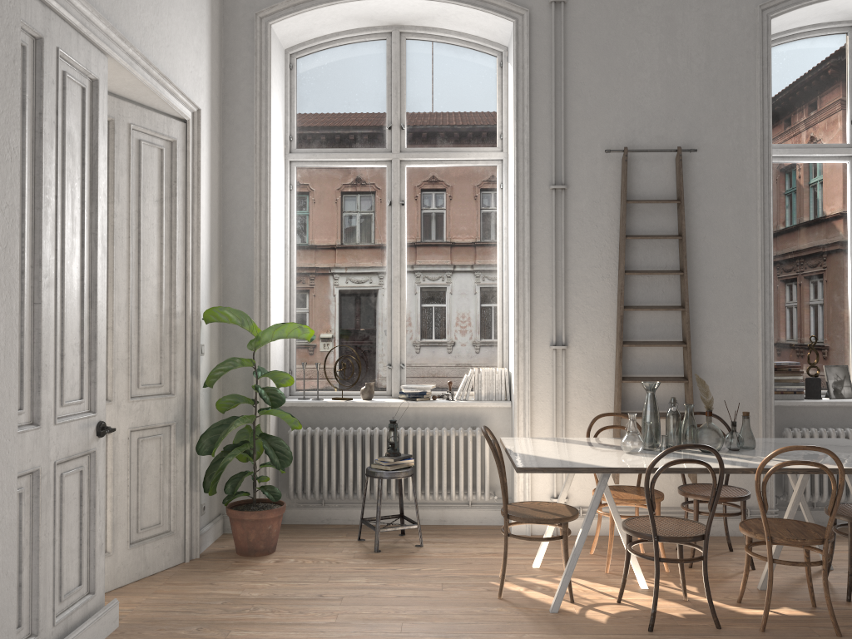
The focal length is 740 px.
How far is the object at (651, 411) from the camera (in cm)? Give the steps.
Edge pixels: (651, 381), (651, 450)
Real size ≈ 40.9 cm
Size in pixels = 450 − 381 = 69 px
Distance from the camera = focal length × real size / size in pixels = 740 × 40.9 / 69 = 438.6 cm
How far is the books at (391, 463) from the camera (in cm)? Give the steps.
Edge pixels: (373, 463), (414, 461)
Real size ≈ 28.4 cm
Size in pixels = √((414 − 373)² + (463 − 461)²) = 41 px
Distance from the camera = focal length × real size / size in pixels = 740 × 28.4 / 41 = 512.6 cm
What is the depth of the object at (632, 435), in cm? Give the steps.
Edge pixels: (628, 414), (638, 451)
Real size ≈ 21.8 cm
Size in pixels = √((638 − 628)² + (451 − 414)²) = 38 px
Distance from the camera = focal length × real size / size in pixels = 740 × 21.8 / 38 = 424.5 cm
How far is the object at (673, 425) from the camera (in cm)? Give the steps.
Edge pixels: (673, 397), (672, 446)
Real size ≈ 28.5 cm
Size in pixels = √((673 − 672)² + (446 − 397)²) = 49 px
Distance from the camera = focal length × real size / size in pixels = 740 × 28.5 / 49 = 430.4 cm
